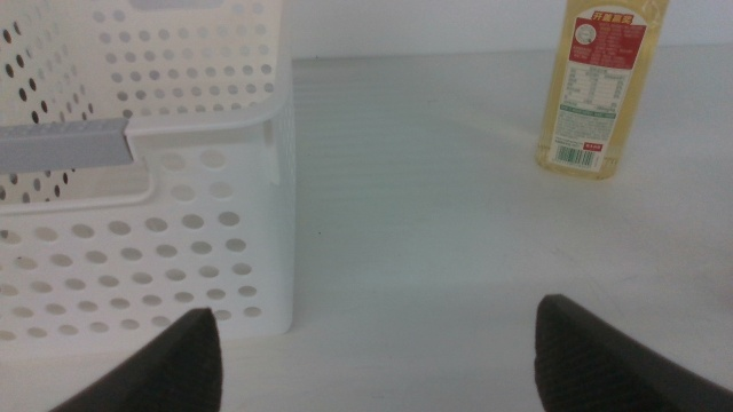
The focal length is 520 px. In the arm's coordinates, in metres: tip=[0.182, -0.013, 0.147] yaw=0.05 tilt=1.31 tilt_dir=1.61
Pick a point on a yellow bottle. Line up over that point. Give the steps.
Yellow bottle: pixel (596, 92)
Going straight down, the gripper lands: below the picture
Error right in the picture: about 0.154 m
Error up in the picture: about 0.251 m
Picture right, in the arm's axes = (cos(yaw), sin(yaw)) = (cos(0.05), sin(0.05)) = (0.999, 0.050)
Picture up, in the arm's axes = (-sin(yaw), cos(yaw)) = (-0.050, 0.999)
Move = error right * picture right + error up * picture up = 0.154 * (0.999, 0.050) + 0.251 * (-0.050, 0.999) = (0.141, 0.258) m
Target = tip + move = (0.182, -0.013) + (0.141, 0.258) = (0.323, 0.245) m
Distance to move = sqrt(0.141^2 + 0.258^2) = 0.294 m
Lined up to begin with (within 0.02 m)? 0.294 >= 0.02, so no
